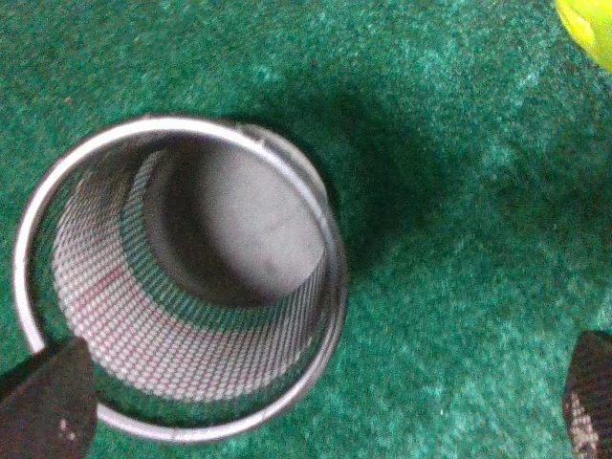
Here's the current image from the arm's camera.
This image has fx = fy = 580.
**Question:** Let me know whether pixel (161, 272) is farther from the camera than 300 millimetres.
(A) Yes
(B) No
**Answer:** B

**Question:** From the camera's point of view, how much farther is pixel (420, 163) than pixel (164, 354)?
(A) 86 millimetres
(B) 47 millimetres
**Answer:** B

**Question:** At what distance from the camera does pixel (609, 300) appear?
(A) 28 millimetres
(B) 122 millimetres
(C) 59 millimetres
(D) 253 millimetres
**Answer:** D

**Question:** distance camera pixel (567, 61)
(A) 234 millimetres
(B) 100 millimetres
(C) 65 millimetres
(D) 153 millimetres
**Answer:** A

**Question:** Using depth, how far is pixel (243, 293) from pixel (567, 61)?
(A) 92 millimetres
(B) 162 millimetres
(C) 29 millimetres
(D) 52 millimetres
**Answer:** B

**Question:** Work out how far pixel (243, 293) is from the camera's viewpoint.
(A) 249 millimetres
(B) 440 millimetres
**Answer:** A

